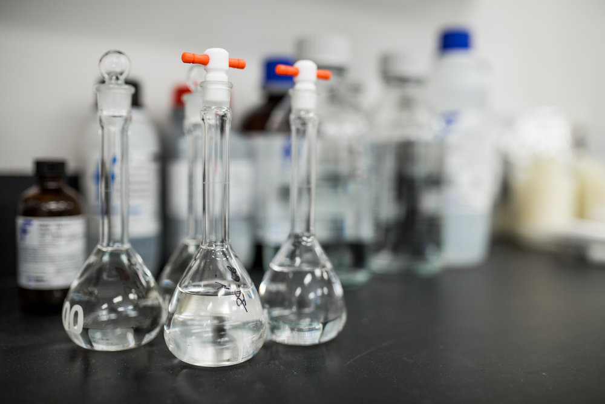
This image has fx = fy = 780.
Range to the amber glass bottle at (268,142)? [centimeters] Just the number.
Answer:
72.9
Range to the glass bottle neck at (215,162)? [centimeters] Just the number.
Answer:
50.4
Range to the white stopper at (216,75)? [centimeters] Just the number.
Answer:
48.6
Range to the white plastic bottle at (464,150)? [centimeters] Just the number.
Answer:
77.2
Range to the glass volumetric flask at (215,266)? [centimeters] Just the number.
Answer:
50.0
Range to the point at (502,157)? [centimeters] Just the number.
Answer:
100.5
